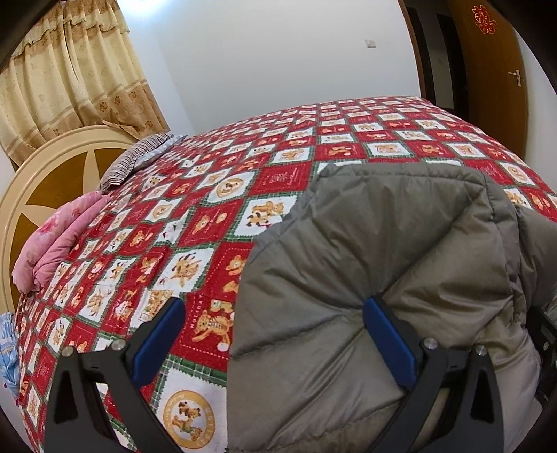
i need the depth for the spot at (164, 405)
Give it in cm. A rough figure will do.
13 cm.
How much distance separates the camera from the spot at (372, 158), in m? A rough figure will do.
0.33 m.
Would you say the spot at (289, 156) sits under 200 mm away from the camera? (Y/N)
N.
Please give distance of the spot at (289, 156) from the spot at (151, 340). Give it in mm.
412 mm.
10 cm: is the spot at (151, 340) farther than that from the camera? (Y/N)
N.
